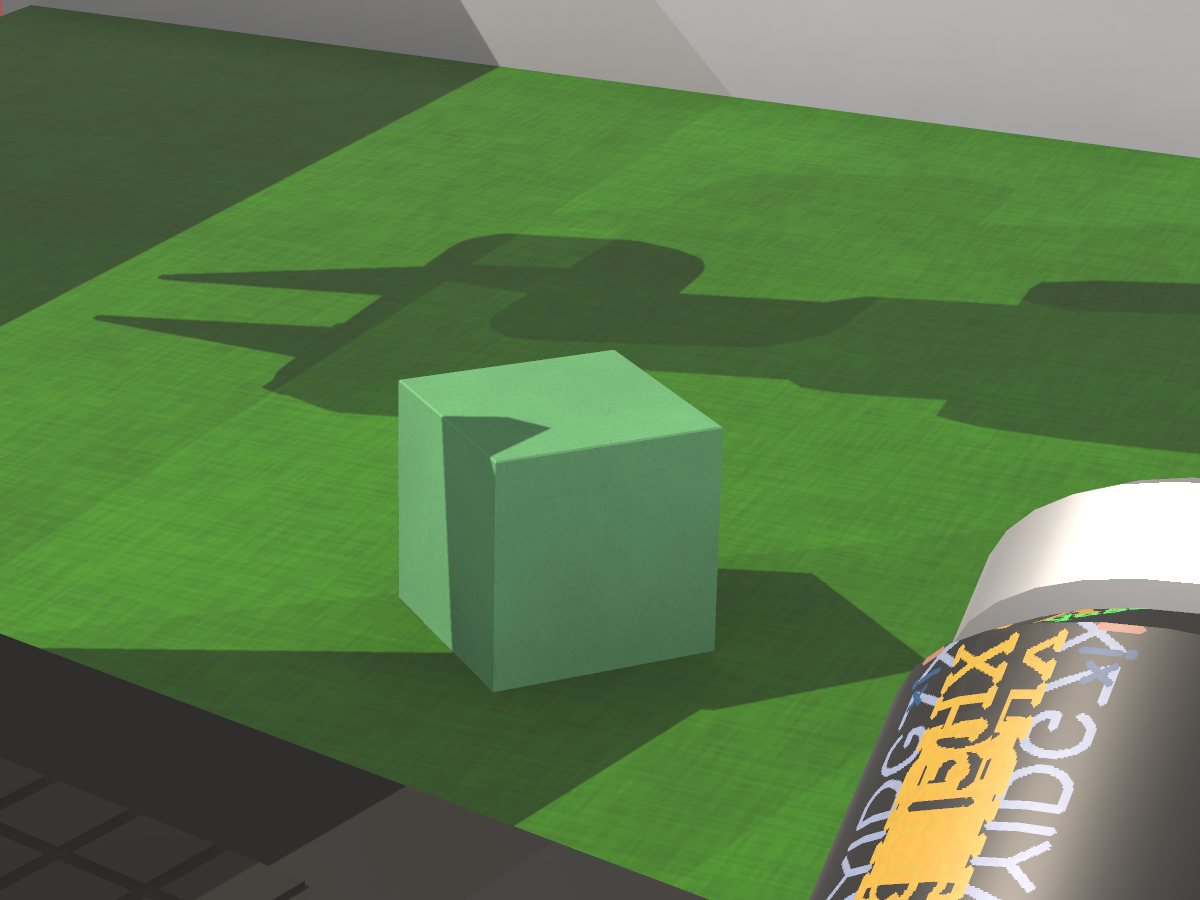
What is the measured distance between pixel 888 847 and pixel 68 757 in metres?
0.269

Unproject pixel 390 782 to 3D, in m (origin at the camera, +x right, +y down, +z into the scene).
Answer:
(-0.035, 0.056, 0.509)

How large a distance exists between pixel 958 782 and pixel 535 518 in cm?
29.3

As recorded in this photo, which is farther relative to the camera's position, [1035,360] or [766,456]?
[1035,360]

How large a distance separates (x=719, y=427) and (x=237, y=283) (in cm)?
25.1

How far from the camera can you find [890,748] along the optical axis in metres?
0.286

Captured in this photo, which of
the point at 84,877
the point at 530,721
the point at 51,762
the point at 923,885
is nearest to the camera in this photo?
the point at 923,885

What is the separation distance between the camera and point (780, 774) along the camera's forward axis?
1.775 feet

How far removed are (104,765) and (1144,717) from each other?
0.930 feet

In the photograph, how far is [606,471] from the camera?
0.562 m

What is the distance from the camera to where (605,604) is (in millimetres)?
573

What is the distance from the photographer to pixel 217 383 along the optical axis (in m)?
0.720

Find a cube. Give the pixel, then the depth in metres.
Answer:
(558,517), 0.561 metres

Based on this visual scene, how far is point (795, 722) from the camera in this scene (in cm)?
56.0

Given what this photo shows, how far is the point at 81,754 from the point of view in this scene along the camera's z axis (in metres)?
0.516

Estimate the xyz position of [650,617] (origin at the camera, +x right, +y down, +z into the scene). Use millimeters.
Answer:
(10, 32, 578)

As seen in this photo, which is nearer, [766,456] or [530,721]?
[530,721]

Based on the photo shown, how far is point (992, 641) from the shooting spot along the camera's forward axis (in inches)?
11.02
